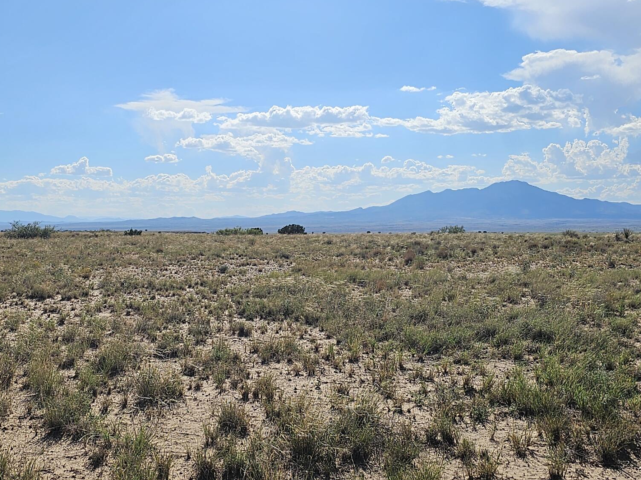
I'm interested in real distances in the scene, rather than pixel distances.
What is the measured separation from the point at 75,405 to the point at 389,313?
9393 millimetres

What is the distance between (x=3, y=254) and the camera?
24.8 m

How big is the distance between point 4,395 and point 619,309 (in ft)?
51.9

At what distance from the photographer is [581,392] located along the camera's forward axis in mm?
9503

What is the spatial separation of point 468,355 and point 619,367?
2.72 m

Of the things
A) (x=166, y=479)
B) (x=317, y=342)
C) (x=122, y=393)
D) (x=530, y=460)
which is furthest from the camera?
(x=317, y=342)

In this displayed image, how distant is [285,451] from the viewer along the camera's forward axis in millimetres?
7285

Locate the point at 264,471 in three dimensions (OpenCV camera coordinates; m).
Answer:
(-0.77, 2.97, 6.49)

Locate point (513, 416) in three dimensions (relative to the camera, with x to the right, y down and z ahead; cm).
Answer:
(304, 291, 900)

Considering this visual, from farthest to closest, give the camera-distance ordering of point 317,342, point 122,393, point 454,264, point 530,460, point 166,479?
point 454,264
point 317,342
point 122,393
point 530,460
point 166,479

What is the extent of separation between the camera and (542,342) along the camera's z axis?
1289 cm

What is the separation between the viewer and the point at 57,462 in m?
6.59

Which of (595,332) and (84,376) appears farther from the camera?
(595,332)

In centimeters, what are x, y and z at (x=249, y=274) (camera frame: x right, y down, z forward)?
(-334, 158, 2217)

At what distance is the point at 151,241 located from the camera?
117ft

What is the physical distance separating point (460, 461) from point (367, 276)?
1358 cm

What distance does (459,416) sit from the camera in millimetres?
8849

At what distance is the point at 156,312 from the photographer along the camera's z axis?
14329 mm

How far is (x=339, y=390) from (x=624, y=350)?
6.68 metres

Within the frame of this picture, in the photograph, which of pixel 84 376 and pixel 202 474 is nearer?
pixel 202 474

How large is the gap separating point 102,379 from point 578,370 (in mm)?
9084

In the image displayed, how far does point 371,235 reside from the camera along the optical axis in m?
43.6

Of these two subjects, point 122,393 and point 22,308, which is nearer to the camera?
point 122,393
